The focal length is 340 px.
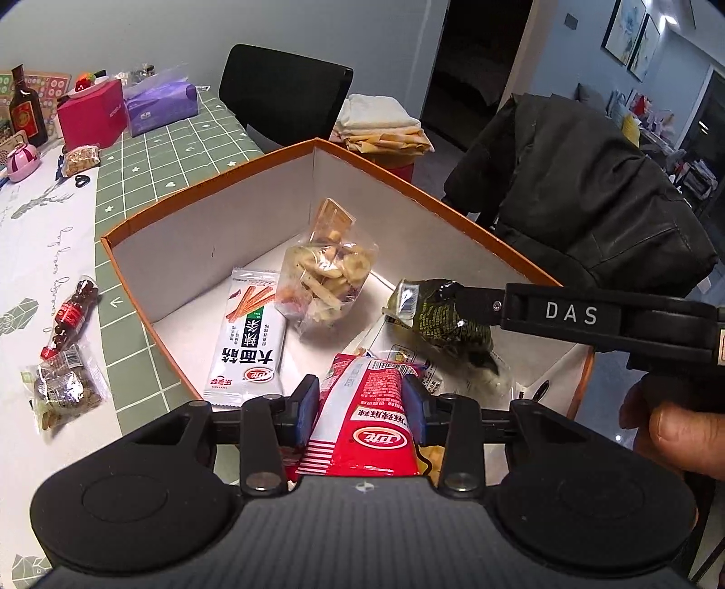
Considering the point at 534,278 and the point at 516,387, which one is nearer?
the point at 534,278

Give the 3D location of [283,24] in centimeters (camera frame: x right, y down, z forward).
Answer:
(-23.2, -81.3, 71.9)

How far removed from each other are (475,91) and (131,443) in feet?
11.404

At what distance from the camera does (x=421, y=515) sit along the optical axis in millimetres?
51

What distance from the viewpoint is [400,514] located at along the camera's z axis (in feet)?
0.169

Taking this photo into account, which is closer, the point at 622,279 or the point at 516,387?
the point at 516,387

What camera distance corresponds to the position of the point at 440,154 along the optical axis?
2.156 m

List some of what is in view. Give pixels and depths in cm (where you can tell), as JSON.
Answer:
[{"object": "white stick-snack packet", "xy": [247, 335], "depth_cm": 27.0}, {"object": "cola-bottle candy pack", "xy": [68, 317]}, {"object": "pink box", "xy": [91, 113]}, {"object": "red snack packet", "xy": [363, 435]}, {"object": "orange box", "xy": [204, 186], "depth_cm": 22.9}]

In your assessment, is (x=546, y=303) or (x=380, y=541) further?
(x=546, y=303)

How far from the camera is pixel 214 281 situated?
0.301 m

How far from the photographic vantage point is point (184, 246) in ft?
0.811

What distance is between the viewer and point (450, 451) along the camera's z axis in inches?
2.85

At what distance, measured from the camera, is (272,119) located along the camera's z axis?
0.599m

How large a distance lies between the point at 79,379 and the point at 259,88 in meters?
0.643

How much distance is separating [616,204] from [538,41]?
179.8 cm

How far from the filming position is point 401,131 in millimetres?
852

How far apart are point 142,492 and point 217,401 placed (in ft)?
0.665

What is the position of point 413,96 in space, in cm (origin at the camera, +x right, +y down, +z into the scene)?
(20.4, -84.4, 119.4)
